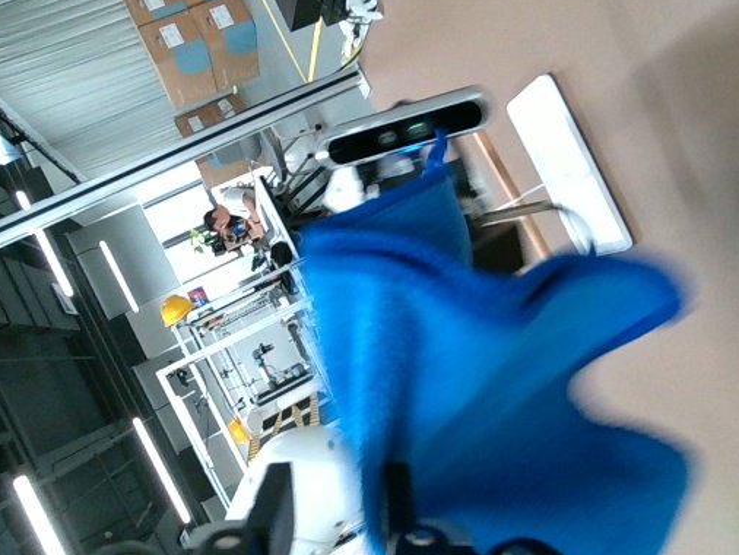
Prompt: What's the distance from my viewpoint to the point at column 732, row 364?
Response: 640 mm.

Prompt: How far back from the lens is the towel at pixel column 487, row 373?
Response: 162 mm.

Prompt: For my depth test, please say which of the point at column 662, row 284 and the point at column 579, row 237 is the farther object.
Response: The point at column 579, row 237.

Prompt: For the log: distance between the towel at pixel column 487, row 373 and the point at column 506, row 105?
Response: 738 mm.

Prompt: Compute the depth of the point at column 329, row 304 in camera coordinates.
Response: 169 mm.

Prompt: Does the point at column 425, row 506 or the point at column 506, row 105 sit farther from the camera?
Response: The point at column 506, row 105.

Prompt: Roughly how far is the point at column 329, row 304 from the point at column 662, row 284 in the actual scene?
Response: 102 mm.

Prompt: distance from camera to the point at column 653, row 513?
Response: 162 mm.

